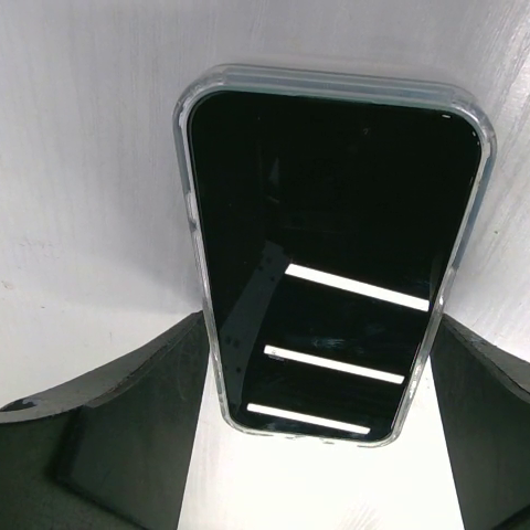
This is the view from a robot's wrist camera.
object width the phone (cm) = 7.2
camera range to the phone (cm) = 10.4
